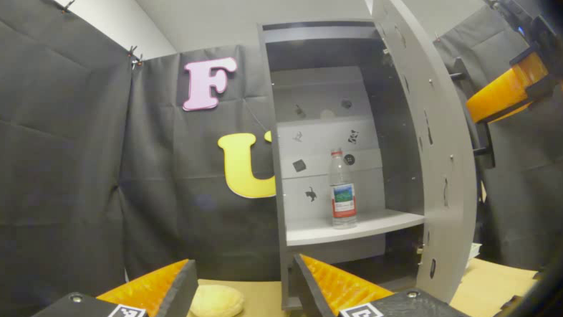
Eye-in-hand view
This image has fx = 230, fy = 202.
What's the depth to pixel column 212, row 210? around 920 mm
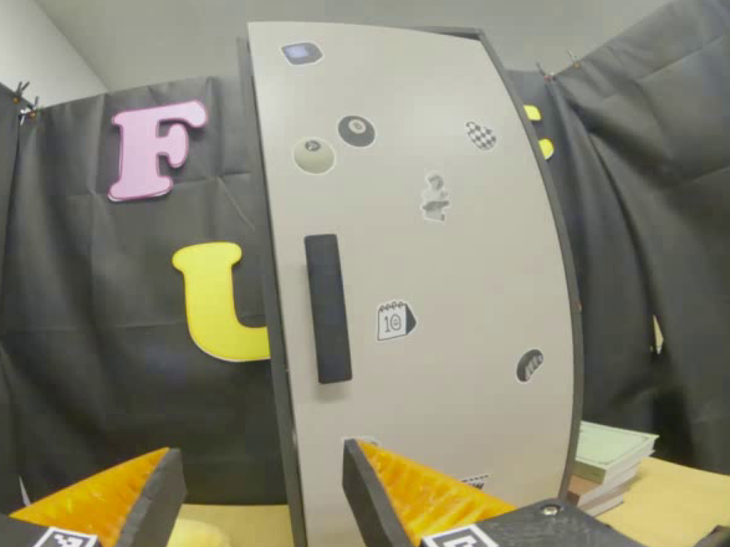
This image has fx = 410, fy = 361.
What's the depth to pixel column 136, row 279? around 844 mm
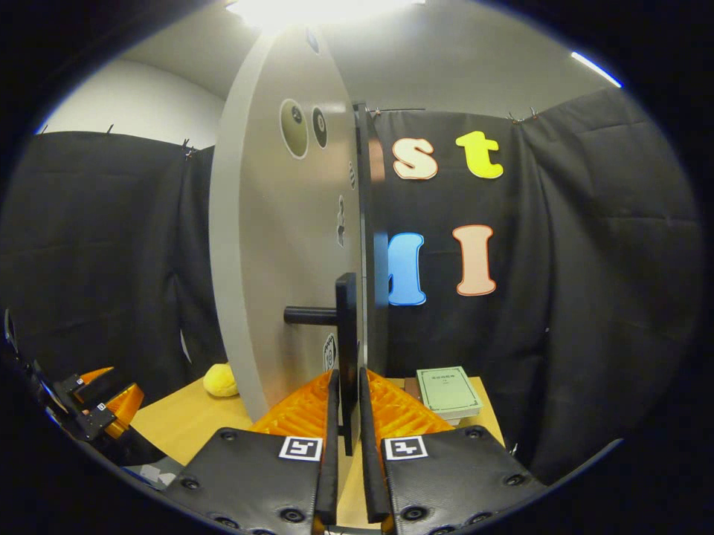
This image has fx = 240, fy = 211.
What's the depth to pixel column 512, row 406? around 701 mm
